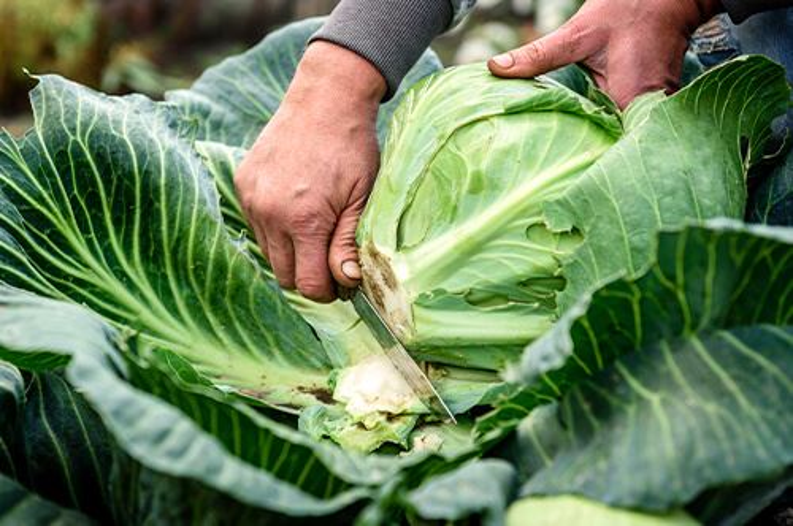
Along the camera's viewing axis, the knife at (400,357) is 1158 mm out.
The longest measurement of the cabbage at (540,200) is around 306 mm.
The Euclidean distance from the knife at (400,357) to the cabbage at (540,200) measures 146 mm.
